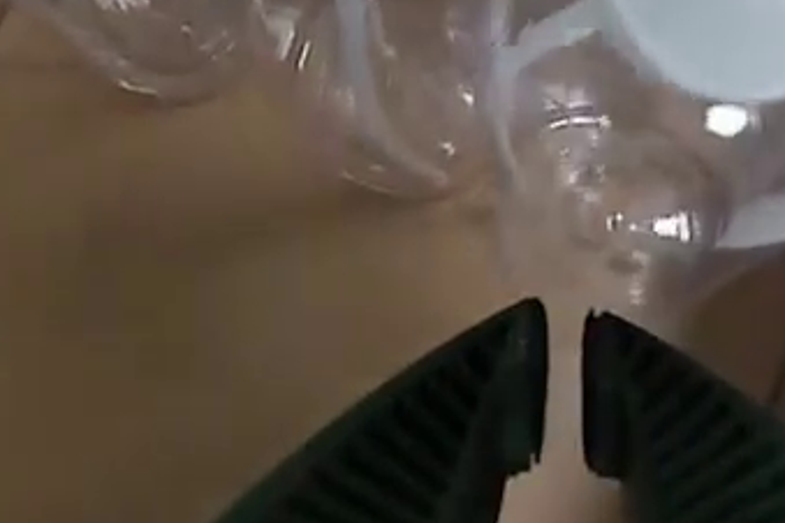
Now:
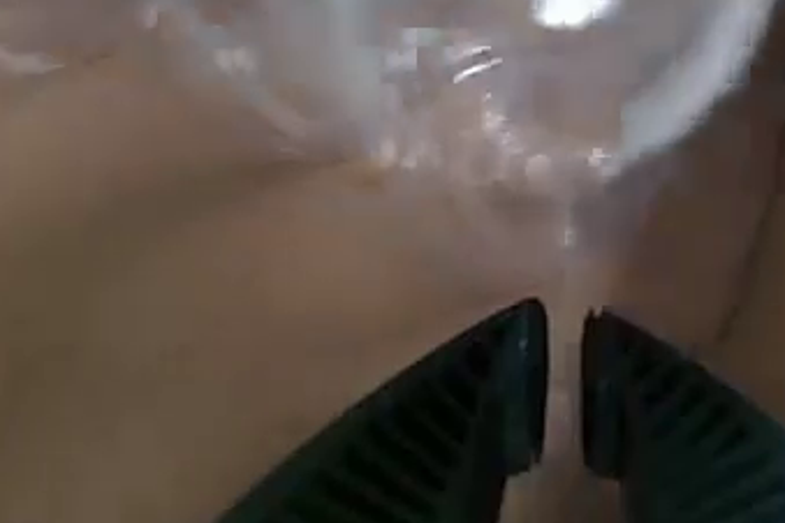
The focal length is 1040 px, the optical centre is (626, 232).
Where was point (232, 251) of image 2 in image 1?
[340, 281]
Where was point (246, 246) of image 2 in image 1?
[353, 278]
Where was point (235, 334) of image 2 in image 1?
[334, 357]
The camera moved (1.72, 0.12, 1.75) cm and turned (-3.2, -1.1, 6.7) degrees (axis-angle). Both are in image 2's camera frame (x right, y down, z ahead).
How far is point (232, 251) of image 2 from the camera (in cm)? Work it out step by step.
In image 1: (340, 281)
Lens distortion: small
Corrected for the turn = (340, 281) rotated by (3.2, 1.1, -6.7) degrees = (366, 255)
Disparity in x = 366 − 232 = 134 px
Pixels from centre = 366 − 626 = -260 px
Depth = (focal length × move right − pixels from centre × move ahead) ÷ disparity = (1040 × 1.72 − (-260) × 1.75) ÷ 134 = (1788.8 − (-455)) ÷ 134 = 2243.8 ÷ 134 = 16.7 cm
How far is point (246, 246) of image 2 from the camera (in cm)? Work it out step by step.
In image 1: (353, 278)
Lens distortion: small
Corrected for the turn = (353, 278) rotated by (3.2, 1.1, -6.7) degrees = (378, 250)
Disparity in x = 378 − 246 = 132 px
Pixels from centre = 378 − 626 = -248 px
Depth = (focal length × move right − pixels from centre × move ahead) ÷ disparity = (1040 × 1.72 − (-248) × 1.75) ÷ 132 = (1788.8 − (-434)) ÷ 132 = 2222.8 ÷ 132 = 16.8 cm
